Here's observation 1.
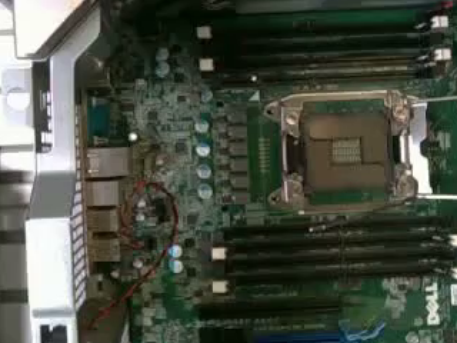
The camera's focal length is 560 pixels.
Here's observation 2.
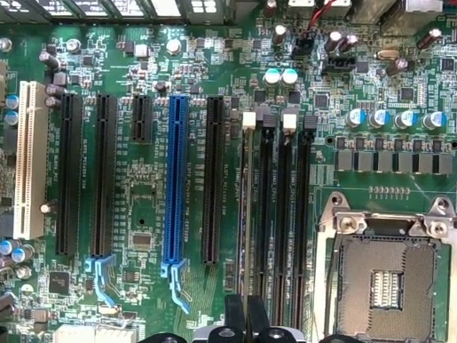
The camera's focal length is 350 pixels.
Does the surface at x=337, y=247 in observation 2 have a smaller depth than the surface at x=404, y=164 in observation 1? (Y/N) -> Y
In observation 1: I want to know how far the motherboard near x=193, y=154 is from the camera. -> 363 mm
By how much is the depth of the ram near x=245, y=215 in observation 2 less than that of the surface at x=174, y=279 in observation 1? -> 170 mm
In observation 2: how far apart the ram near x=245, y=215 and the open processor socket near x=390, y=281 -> 86 mm
